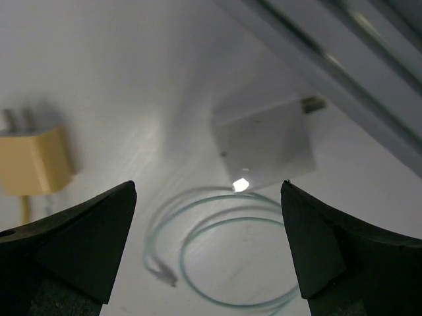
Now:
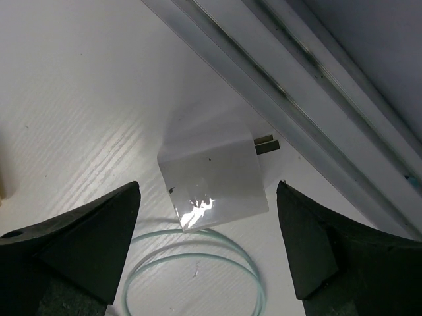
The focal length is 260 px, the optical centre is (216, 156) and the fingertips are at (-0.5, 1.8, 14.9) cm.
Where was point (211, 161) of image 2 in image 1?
[260, 124]
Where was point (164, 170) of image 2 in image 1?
[215, 136]
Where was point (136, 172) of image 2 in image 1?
[189, 141]
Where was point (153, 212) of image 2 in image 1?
[205, 178]
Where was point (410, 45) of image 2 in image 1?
out of view
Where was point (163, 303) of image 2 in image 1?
[217, 266]
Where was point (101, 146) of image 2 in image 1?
[153, 120]
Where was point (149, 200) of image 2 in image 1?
[201, 167]
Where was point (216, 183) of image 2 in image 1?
[265, 145]
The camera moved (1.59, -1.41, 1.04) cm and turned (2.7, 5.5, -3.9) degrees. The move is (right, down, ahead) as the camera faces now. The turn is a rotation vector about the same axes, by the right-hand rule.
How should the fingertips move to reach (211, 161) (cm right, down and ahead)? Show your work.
In image 1: (260, 124)
Lens distortion: small
With the camera's turn undone = (260, 124) rotated by (-2.7, -5.5, 3.9) degrees = (236, 139)
Disparity in x = 236 - 211 = 25 px
Pixels from centre = 236 - 216 = 20 px
Depth = (focal length * move right - pixels from centre * move ahead) / disparity = (260 * 1.59 - 20 * 1.04) / 25 = (413.4 - 20.8) / 25 = 392.6 / 25 = 15.7 cm
Right of the camera = (x - centre x) * depth / focal length = (211 - 216) * 15.7 / 260 = -0.3 cm
Down from the camera = (y - centre y) * depth / focal length = (161 - 156) * 15.7 / 260 = 0.3 cm
From the fingertips = (right, down, depth) - fingertips = (-0.3, 0.3, 15.7) - (-0.5, 1.8, 14.9) = (0.2, -1.5, 0.8) cm
Between the fingers? no
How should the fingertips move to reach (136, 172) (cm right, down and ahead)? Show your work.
In image 1: (189, 141)
Lens distortion: small
With the camera's turn undone = (189, 141) rotated by (-2.7, -5.5, 3.9) degrees = (164, 150)
Disparity in x = 164 - 136 = 28 px
Pixels from centre = 164 - 216 = -52 px
Depth = (focal length * move right - pixels from centre * move ahead) / disparity = (260 * 1.59 - (-52) * 1.04) / 28 = (413.4 - (-54.08)) / 28 = 467.48 / 28 = 16.7 cm
Right of the camera = (x - centre x) * depth / focal length = (136 - 216) * 16.7 / 260 = -5.1 cm
Down from the camera = (y - centre y) * depth / focal length = (172 - 156) * 16.7 / 260 = 1.0 cm
From the fingertips = (right, down, depth) - fingertips = (-5.1, 1.0, 16.7) - (-0.5, 1.8, 14.9) = (-4.6, -0.8, 1.8) cm
Between the fingers? no
